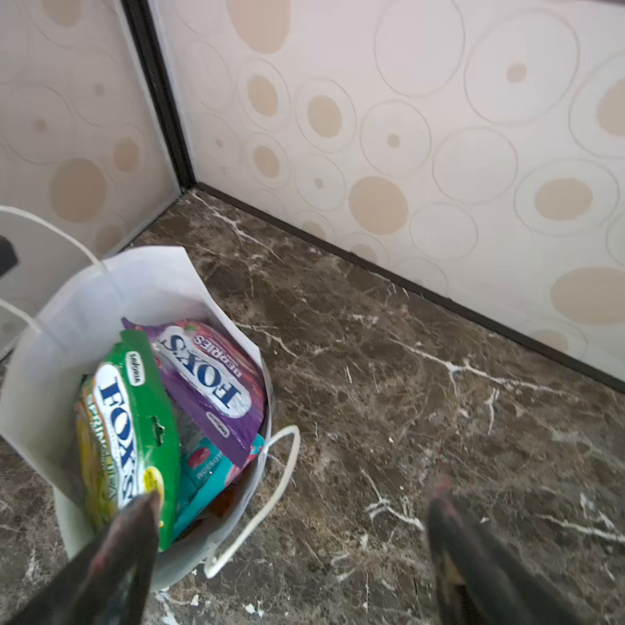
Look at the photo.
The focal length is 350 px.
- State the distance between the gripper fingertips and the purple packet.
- 0.193m
